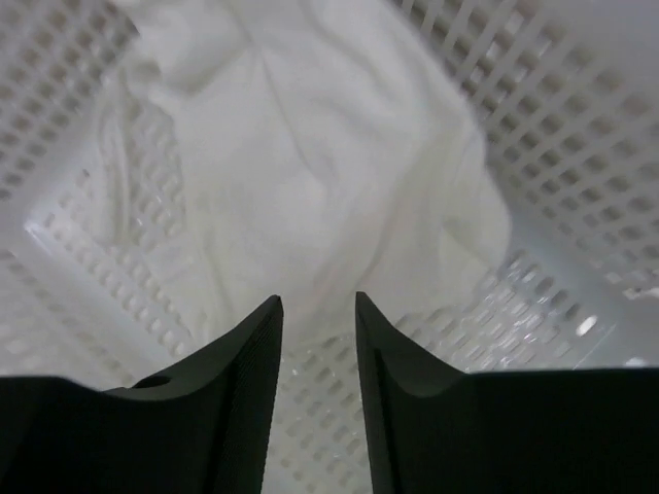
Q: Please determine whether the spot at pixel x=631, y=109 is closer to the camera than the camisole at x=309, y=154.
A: Yes.
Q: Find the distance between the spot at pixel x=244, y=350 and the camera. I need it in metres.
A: About 0.096 m.
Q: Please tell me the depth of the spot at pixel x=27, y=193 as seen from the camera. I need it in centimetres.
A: About 21.6 cm.
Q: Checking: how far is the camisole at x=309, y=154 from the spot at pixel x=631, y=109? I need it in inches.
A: About 5.5 in.
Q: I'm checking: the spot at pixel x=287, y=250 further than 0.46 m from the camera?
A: No.
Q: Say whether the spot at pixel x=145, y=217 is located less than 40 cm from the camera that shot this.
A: Yes.
